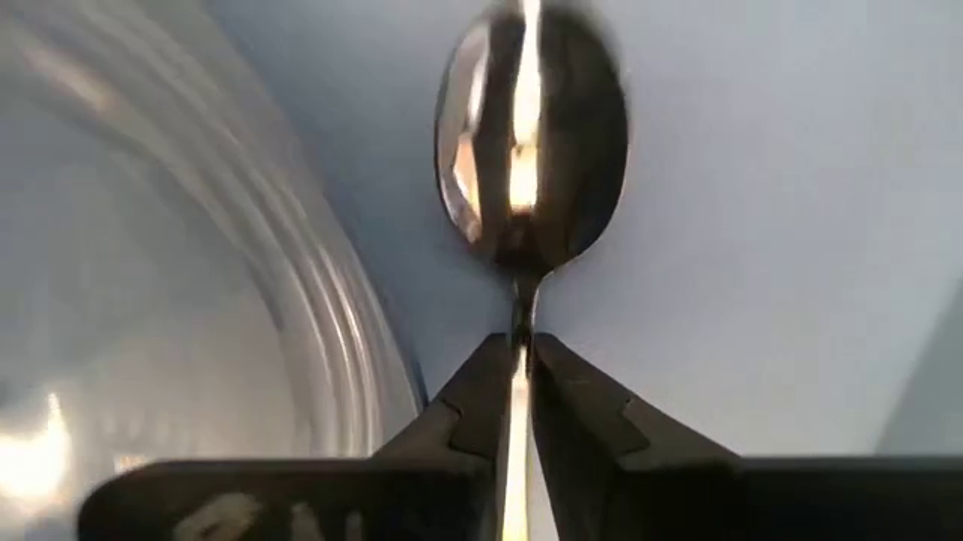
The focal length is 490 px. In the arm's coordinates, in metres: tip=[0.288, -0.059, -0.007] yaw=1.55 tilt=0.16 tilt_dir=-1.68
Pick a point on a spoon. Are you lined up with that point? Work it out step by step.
Spoon: at (533, 119)
Going straight down, the gripper lands at: (527, 350)
Gap right in the picture: about 0.000 m
Gap up in the picture: about 0.050 m
Picture right, in the arm's axes = (cos(yaw), sin(yaw)) = (cos(1.55), sin(1.55)) = (0.021, 1.000)
Picture up, in the arm's axes = (-sin(yaw), cos(yaw)) = (-1.000, 0.021)
Move = gap right * picture right + gap up * picture up = 0.000 * (0.021, 1.000) + 0.050 * (-1.000, 0.021) = (-0.050, 0.001) m
Target = tip + move = (0.288, -0.059) + (-0.050, 0.001) = (0.238, -0.058) m
Length of the move = sqrt((-0.050)^2 + 0.001^2) = 0.050 m
Lined up (within 0.02 m)? 0.050 >= 0.02, so no
